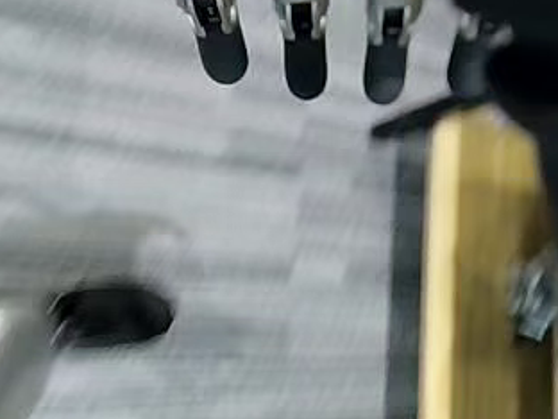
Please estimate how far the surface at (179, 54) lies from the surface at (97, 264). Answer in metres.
0.235m

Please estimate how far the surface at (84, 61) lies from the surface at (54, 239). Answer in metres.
0.179m

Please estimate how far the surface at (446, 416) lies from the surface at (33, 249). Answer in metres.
0.450m

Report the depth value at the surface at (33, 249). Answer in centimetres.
58.3cm

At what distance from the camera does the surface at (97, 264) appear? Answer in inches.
23.6in

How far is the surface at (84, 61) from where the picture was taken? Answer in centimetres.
60.2cm

